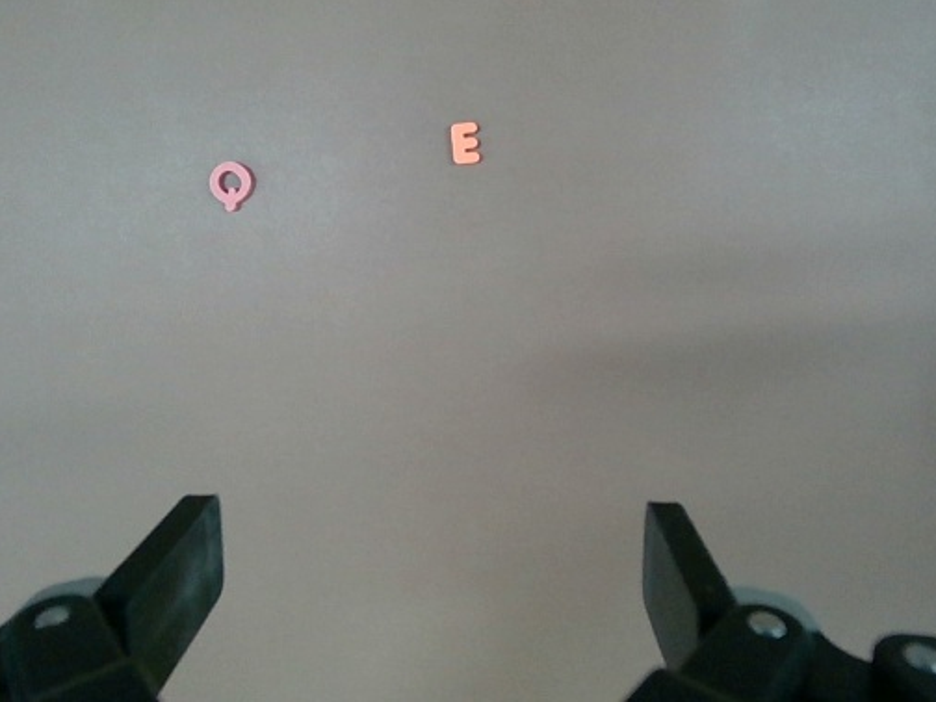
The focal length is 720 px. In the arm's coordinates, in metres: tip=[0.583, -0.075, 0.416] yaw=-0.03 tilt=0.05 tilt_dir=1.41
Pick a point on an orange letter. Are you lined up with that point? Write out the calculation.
Orange letter: pixel (463, 130)
Going straight down, the gripper lands at: (464, 321)
Gap right in the image ≈ 0.003 m
Gap up in the image ≈ 0.153 m
Image right, in the arm's axes = (cos(yaw), sin(yaw)) = (cos(-0.03), sin(-0.03)) = (1.000, -0.030)
Image up, in the arm's axes = (-sin(yaw), cos(yaw)) = (0.030, 1.000)
Move = gap right × image right + gap up × image up = 0.003 × (1.000, -0.030) + 0.153 × (0.030, 1.000) = (0.008, 0.153) m
Goal = tip + move = (0.583, -0.075) + (0.008, 0.153) = (0.591, 0.078) m
Length of the move = √(0.008² + 0.153²) = 0.153 m
Lined up (within 0.02 m)? 0.153 ≥ 0.02, so no
